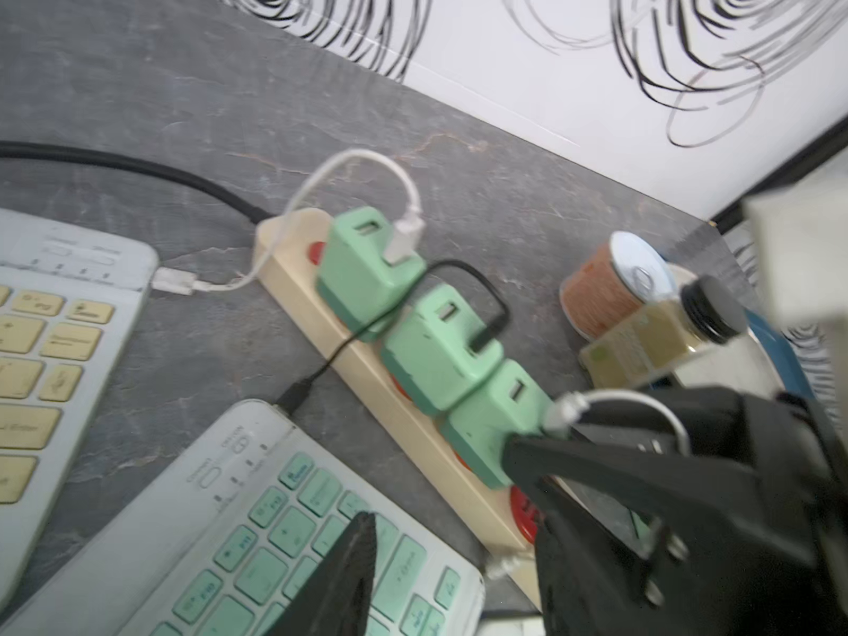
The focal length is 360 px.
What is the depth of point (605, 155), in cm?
53.3
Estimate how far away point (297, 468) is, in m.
0.165
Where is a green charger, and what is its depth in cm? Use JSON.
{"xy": [502, 409], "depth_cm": 14.2}
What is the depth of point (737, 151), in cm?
55.5
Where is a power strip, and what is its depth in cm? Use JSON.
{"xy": [480, 504], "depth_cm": 17.4}
